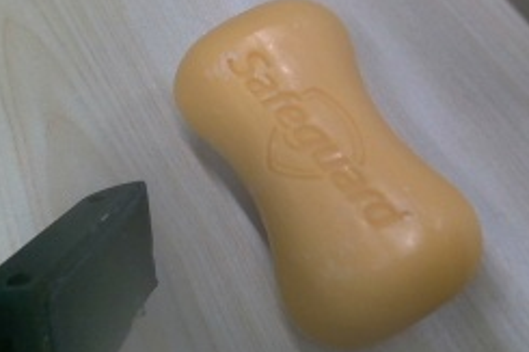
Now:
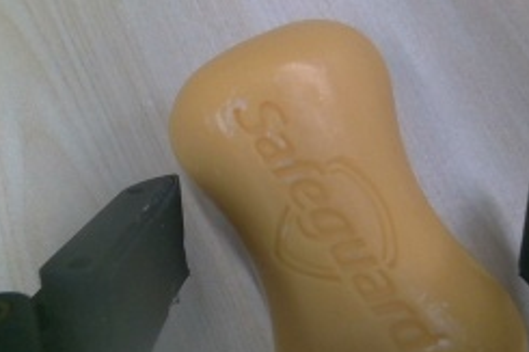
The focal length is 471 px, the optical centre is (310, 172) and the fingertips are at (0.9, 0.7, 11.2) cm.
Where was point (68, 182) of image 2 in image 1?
[86, 155]
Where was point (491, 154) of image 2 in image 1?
[441, 101]
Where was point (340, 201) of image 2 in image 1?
[316, 120]
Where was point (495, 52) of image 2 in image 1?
[436, 23]
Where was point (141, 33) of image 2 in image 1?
[144, 32]
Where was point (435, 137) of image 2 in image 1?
[394, 92]
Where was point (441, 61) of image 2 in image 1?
[393, 33]
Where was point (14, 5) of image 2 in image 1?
[34, 19]
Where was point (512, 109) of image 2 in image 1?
[455, 65]
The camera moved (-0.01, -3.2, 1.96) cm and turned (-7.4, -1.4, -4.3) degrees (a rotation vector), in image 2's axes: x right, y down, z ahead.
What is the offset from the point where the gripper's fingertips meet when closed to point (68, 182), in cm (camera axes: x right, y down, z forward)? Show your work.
Match in image 1: (86, 155)
Lens distortion: small
Corrected for the turn = (86, 155) rotated by (7.4, 1.4, 4.3) degrees = (101, 78)
Shift in y = 78 − 182 = -104 px
Pixels from centre = 78 − 172 = -94 px
Depth = (focal length × move down − pixels from centre × move ahead) / shift = (471 × (-3.2) − (-94) × 1.96) / (-104) = (-1507.2 − (-184.24)) / (-104) = -1322.96 / (-104) = 12.7 cm
Right of the camera = (x − centre x) × depth / focal length = (68 − 310) × 12.7 / 471 = -6.5 cm
Down from the camera = (y − centre y) × depth / focal length = (182 − 172) × 12.7 / 471 = 0.3 cm
Offset = (right, down, depth) − fingertips = (-6.5, 0.3, 12.7) − (0.9, 0.7, 11.2) = (-7.4, -0.4, 1.5) cm
Between the fingers? no
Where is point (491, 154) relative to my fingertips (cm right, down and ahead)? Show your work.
Match in image 1: (441, 101)
Lens distortion: small
Corrected for the turn = (441, 101) rotated by (7.4, 1.4, 4.3) degrees = (465, 47)
Shift in y = 47 − 154 = -107 px
Pixels from centre = 47 − 172 = -125 px
Depth = (focal length × move down − pixels from centre × move ahead) / shift = (471 × (-3.2) − (-125) × 1.96) / (-107) = (-1507.2 − (-245)) / (-107) = -1262.2 / (-107) = 11.8 cm
Right of the camera = (x − centre x) × depth / focal length = (491 − 310) × 11.8 / 471 = 4.5 cm
Down from the camera = (y − centre y) × depth / focal length = (154 − 172) × 11.8 / 471 = -0.5 cm
Offset = (right, down, depth) − fingertips = (4.5, -0.5, 11.8) − (0.9, 0.7, 11.2) = (3.6, -1.2, 0.6) cm
Between the fingers? maybe
